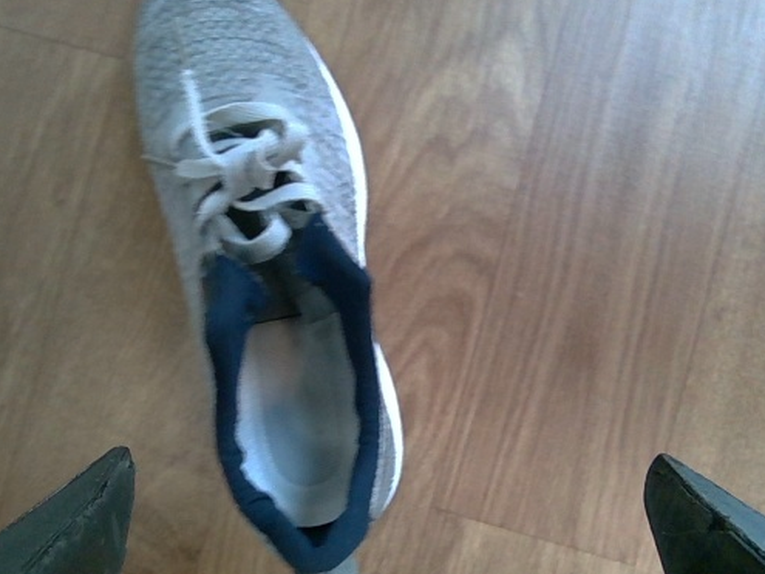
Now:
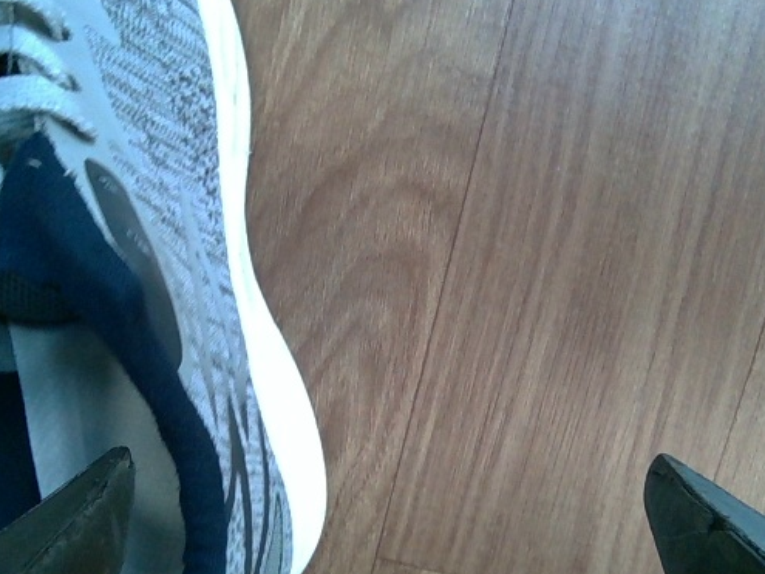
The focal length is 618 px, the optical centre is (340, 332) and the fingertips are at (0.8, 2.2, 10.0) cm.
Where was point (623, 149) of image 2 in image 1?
[598, 238]
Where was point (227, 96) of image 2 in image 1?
[360, 194]
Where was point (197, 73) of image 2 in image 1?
[350, 181]
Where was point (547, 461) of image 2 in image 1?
[551, 442]
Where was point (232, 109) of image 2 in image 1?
[359, 201]
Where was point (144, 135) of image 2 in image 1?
[334, 214]
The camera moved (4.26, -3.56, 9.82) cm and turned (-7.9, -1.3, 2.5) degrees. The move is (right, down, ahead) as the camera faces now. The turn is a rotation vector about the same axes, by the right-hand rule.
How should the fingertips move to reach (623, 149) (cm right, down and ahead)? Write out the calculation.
Match in image 1: (598, 238)
Lens distortion: small
Corrected for the turn = (598, 238) rotated by (7.9, 1.3, -2.5) degrees = (617, 135)
Disparity in y = 135 - 149 = -14 px
Pixels from centre = 135 - 332 = -197 px
Depth = (focal length * move down - pixels from centre * move ahead) / disparity = (618 * (-3.56) - (-197) * 9.82) / (-14) = (-2200.08 - (-1934.54)) / (-14) = -265.54 / (-14) = 19.0 cm
Right of the camera = (x - centre x) * depth / focal length = (623 - 340) * 19.0 / 618 = 8.7 cm
Down from the camera = (y - centre y) * depth / focal length = (149 - 332) * 19.0 / 618 = -5.6 cm
From the fingertips = (right, down, depth) - fingertips = (8.7, -5.6, 19.0) - (0.8, 2.2, 10.0) = (7.9, -7.8, 9.0) cm
Between the fingers? no
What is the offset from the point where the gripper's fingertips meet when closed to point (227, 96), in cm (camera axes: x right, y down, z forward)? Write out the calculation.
Match in image 1: (360, 194)
Lens distortion: small
Corrected for the turn = (360, 194) rotated by (7.9, 1.3, -2.5) degrees = (367, 100)
Disparity in x = 367 - 227 = 140 px
Pixels from centre = 367 - 340 = 27 px
Depth = (focal length * move right - pixels from centre * move ahead) / disparity = (618 * 4.26 - 27 * 9.82) / 140 = (2632.68 - 265.14) / 140 = 2367.54 / 140 = 16.9 cm
Right of the camera = (x - centre x) * depth / focal length = (227 - 340) * 16.9 / 618 = -3.1 cm
Down from the camera = (y - centre y) * depth / focal length = (96 - 332) * 16.9 / 618 = -6.5 cm
From the fingertips = (right, down, depth) - fingertips = (-3.1, -6.5, 16.9) - (0.8, 2.2, 10.0) = (-3.9, -8.7, 6.9) cm
Between the fingers? no
